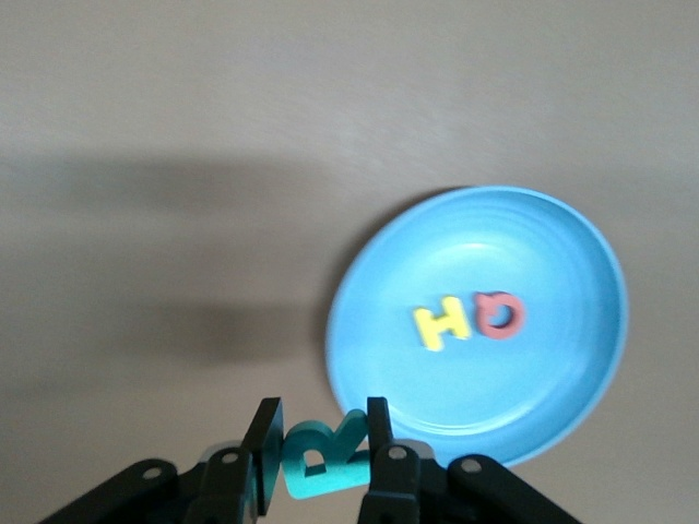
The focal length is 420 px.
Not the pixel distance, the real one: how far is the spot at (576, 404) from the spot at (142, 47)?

35.6 centimeters.

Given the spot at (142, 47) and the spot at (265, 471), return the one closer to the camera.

The spot at (265, 471).

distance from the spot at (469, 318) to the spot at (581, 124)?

14.5 centimeters.

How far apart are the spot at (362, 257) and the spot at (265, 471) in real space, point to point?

14.0 centimeters.

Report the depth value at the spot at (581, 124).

27.1 centimeters.

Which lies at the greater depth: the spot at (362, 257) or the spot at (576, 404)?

The spot at (576, 404).

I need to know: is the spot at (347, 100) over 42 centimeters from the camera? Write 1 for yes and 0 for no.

0

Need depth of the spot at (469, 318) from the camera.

28.7 centimeters.

